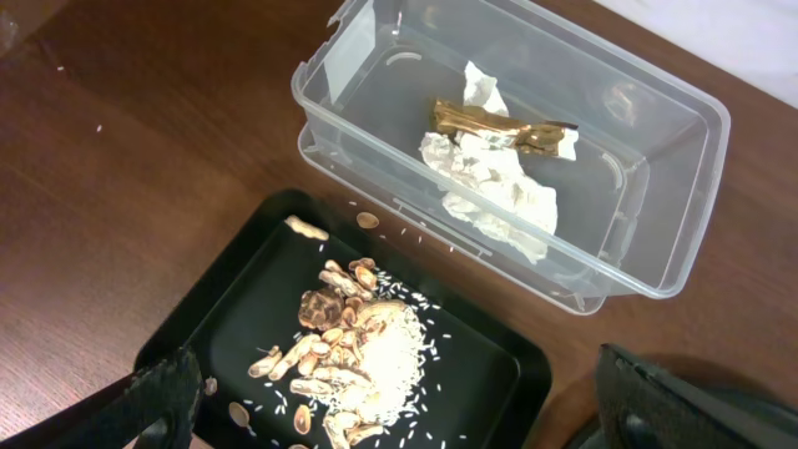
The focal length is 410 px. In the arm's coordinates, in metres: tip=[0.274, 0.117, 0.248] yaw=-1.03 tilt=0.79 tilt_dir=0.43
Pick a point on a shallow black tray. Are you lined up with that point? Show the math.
Shallow black tray: at (237, 299)
Spot straight below the gripper: (365, 365)
Gap right in the picture ≈ -0.108 m
Gap up in the picture ≈ 0.050 m
Picture right, in the arm's axes = (cos(yaw), sin(yaw)) = (cos(-1.03), sin(-1.03)) = (0.515, -0.857)
Picture up, in the arm's axes = (-sin(yaw), cos(yaw)) = (0.857, 0.515)
Move = gap right × picture right + gap up × picture up = -0.108 × (0.515, -0.857) + 0.050 × (0.857, 0.515) = (-0.013, 0.118) m
New position = tip + move = (0.274, 0.117) + (-0.013, 0.118) = (0.261, 0.235) m
Distance to move = √((-0.013)² + 0.118²) = 0.119 m
Lined up (within 0.02 m)? 0.119 ≥ 0.02, so no
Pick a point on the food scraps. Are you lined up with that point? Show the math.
Food scraps: at (349, 356)
Spot straight below the gripper: (365, 365)
Gap right in the picture ≈ -0.013 m
Gap up in the picture ≈ 0.007 m
Picture right, in the arm's axes = (cos(yaw), sin(yaw)) = (cos(-1.03), sin(-1.03)) = (0.515, -0.857)
Picture up, in the arm's axes = (-sin(yaw), cos(yaw)) = (0.857, 0.515)
Move = gap right × picture right + gap up × picture up = -0.013 × (0.515, -0.857) + 0.007 × (0.857, 0.515) = (-0.001, 0.015) m
New position = tip + move = (0.274, 0.117) + (-0.001, 0.015) = (0.273, 0.132) m
Distance to move = √((-0.001)² + 0.015²) = 0.015 m
Lined up (within 0.02 m)? 0.015 < 0.02, so yes
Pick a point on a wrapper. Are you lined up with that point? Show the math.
Wrapper: at (500, 125)
Spot straight below the gripper: (365, 365)
Gap right in the picture ≈ 0.114 m
Gap up in the picture ≈ 0.205 m
Picture right, in the arm's axes = (cos(yaw), sin(yaw)) = (cos(-1.03), sin(-1.03)) = (0.515, -0.857)
Picture up, in the arm's axes = (-sin(yaw), cos(yaw)) = (0.857, 0.515)
Move = gap right × picture right + gap up × picture up = 0.114 × (0.515, -0.857) + 0.205 × (0.857, 0.515) = (0.234, 0.008) m
New position = tip + move = (0.274, 0.117) + (0.234, 0.008) = (0.508, 0.125) m
Distance to move = √(0.234² + 0.008²) = 0.234 m
Lined up (within 0.02 m)? 0.234 ≥ 0.02, so no
